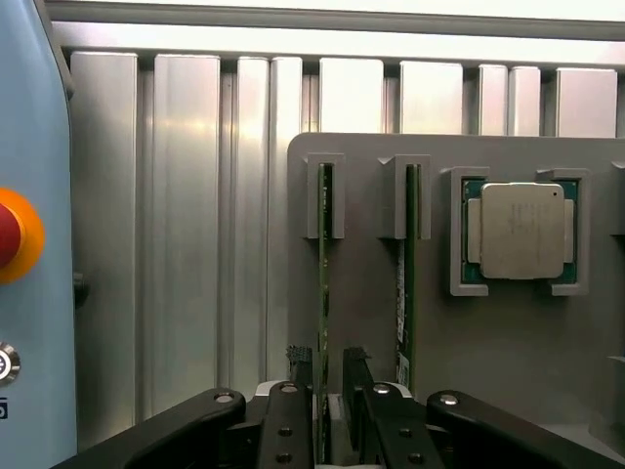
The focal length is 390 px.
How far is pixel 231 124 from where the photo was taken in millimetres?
190

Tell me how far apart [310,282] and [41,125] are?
0.126 meters

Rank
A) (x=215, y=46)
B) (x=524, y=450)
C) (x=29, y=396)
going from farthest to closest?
(x=215, y=46) > (x=29, y=396) > (x=524, y=450)

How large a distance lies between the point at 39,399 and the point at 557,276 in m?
0.224

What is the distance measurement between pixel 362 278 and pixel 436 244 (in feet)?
0.125

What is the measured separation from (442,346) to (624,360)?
8.9 centimetres

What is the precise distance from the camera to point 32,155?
0.144 meters

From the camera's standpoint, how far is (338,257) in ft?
0.594

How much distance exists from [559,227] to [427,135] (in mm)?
72

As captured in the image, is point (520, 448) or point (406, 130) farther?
point (406, 130)

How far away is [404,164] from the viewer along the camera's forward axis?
159 mm

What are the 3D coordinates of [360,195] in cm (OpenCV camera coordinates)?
(2.3, -2.0, 18.2)

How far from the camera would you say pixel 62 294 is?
151 mm

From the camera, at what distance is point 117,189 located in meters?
0.185

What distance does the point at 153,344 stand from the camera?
187 mm

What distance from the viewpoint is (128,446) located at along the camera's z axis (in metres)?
0.078

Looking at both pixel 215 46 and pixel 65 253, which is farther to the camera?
pixel 215 46

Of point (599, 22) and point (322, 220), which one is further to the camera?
point (599, 22)

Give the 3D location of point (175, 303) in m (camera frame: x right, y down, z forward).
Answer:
(-0.067, 0.031, 0.187)

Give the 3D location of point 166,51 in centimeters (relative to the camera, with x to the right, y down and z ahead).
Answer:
(-7.1, -9.1, 18.5)

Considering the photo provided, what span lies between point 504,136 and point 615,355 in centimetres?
12.1

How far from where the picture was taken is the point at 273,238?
0.187 metres

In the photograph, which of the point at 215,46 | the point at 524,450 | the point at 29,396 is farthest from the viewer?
the point at 215,46
